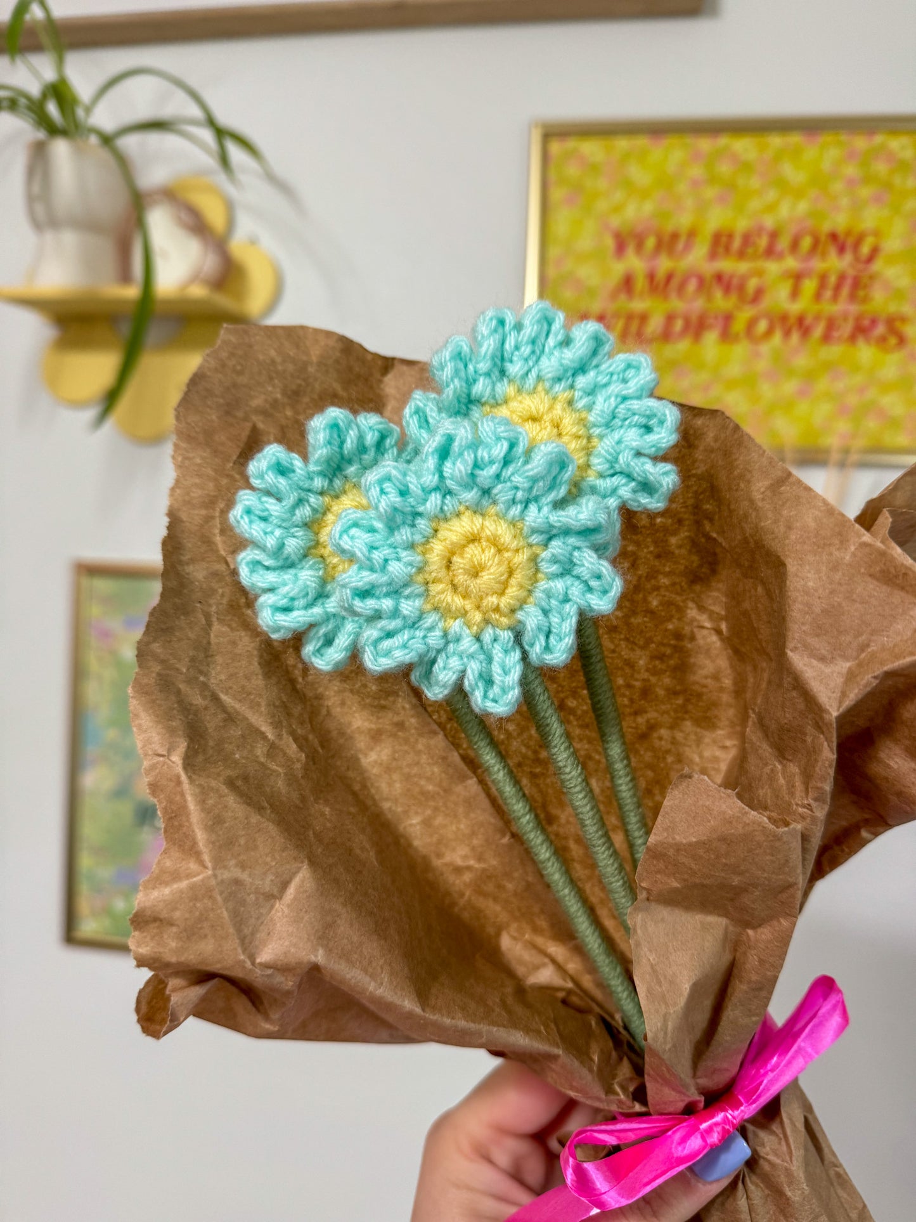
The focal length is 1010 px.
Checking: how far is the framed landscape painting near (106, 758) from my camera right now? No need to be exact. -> About 84 cm
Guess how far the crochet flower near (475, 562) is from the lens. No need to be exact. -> About 30 cm
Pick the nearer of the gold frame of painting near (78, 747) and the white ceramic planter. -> The white ceramic planter
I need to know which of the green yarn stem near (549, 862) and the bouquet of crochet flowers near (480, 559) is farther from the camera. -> The green yarn stem
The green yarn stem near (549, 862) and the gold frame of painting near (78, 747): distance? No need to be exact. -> About 61 cm
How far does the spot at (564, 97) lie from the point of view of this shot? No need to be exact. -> About 71 cm
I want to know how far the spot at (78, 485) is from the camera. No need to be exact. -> About 83 cm
